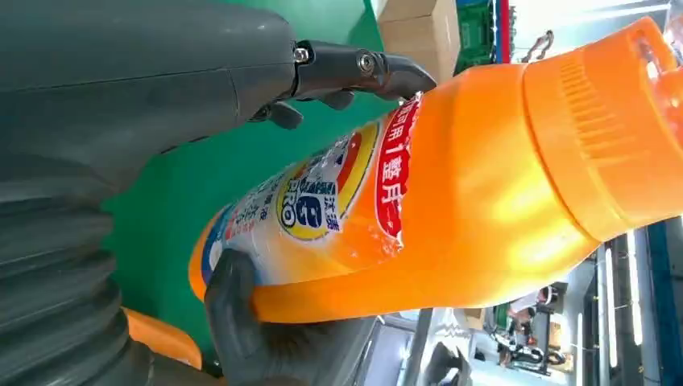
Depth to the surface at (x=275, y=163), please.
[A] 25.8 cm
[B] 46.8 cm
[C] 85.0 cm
B
